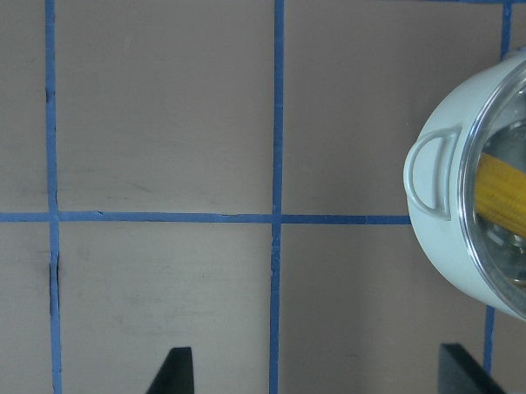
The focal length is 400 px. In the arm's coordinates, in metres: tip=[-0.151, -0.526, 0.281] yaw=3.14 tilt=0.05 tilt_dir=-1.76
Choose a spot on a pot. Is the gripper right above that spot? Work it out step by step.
Pot: pixel (519, 261)
Where the gripper would land: (290, 248)
Gap right in the image: about 0.226 m
Gap up in the image: about -0.010 m
Image right, in the arm's axes = (cos(yaw), sin(yaw)) = (cos(3.14), sin(3.14)) = (-1.000, 0.002)
Image up, in the arm's axes = (-sin(yaw), cos(yaw)) = (-0.002, -1.000)
Move = gap right * image right + gap up * image up = 0.226 * (-1.000, 0.002) + (-0.010) * (-0.002, -1.000) = (-0.226, 0.010) m
New position = tip + move = (-0.151, -0.526) + (-0.226, 0.010) = (-0.377, -0.516) m
Distance to move = sqrt((-0.226)^2 + 0.010^2) = 0.226 m
Lined up (within 0.02 m)? 0.226 >= 0.02, so no
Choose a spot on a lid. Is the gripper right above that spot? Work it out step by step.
Lid: pixel (508, 170)
Where the gripper would land: (290, 248)
Gap right in the image: about 0.195 m
Gap up in the image: about 0.080 m
Image right, in the arm's axes = (cos(yaw), sin(yaw)) = (cos(3.14), sin(3.14)) = (-1.000, 0.002)
Image up, in the arm's axes = (-sin(yaw), cos(yaw)) = (-0.002, -1.000)
Move = gap right * image right + gap up * image up = 0.195 * (-1.000, 0.002) + 0.080 * (-0.002, -1.000) = (-0.195, -0.080) m
New position = tip + move = (-0.151, -0.526) + (-0.195, -0.080) = (-0.346, -0.606) m
Distance to move = sqrt((-0.195)^2 + (-0.080)^2) = 0.211 m
Lined up (within 0.02 m)? 0.211 >= 0.02, so no
